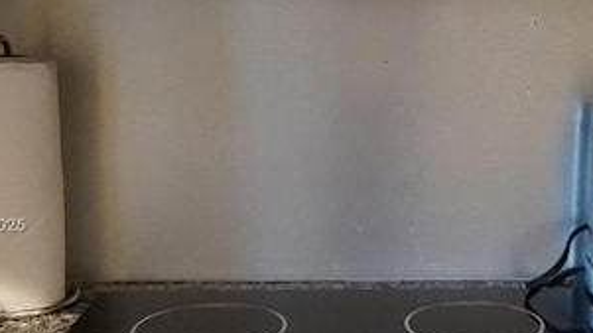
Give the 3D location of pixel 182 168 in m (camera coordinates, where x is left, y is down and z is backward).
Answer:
(0.15, 0.00, -1.15)

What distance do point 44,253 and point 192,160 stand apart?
0.70 ft

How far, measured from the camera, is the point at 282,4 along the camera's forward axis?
3.63 feet

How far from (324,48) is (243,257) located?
11.6 inches

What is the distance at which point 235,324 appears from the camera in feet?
3.40

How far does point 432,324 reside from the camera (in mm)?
1007

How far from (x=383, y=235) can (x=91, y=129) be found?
0.40 meters

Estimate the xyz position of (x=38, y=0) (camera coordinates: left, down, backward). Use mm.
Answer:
(314, -202, -1137)

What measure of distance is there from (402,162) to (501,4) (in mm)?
234

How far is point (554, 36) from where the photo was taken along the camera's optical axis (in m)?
1.08

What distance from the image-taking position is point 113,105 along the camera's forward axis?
3.77 ft

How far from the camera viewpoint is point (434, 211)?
1.13 meters

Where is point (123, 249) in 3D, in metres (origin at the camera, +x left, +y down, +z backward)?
(0.23, 0.11, -1.18)

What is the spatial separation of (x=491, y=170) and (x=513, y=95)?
0.33ft

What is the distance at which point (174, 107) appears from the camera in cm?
114

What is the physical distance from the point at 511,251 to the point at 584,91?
229mm

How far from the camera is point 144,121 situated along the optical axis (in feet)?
3.77

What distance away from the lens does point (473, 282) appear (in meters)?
1.14
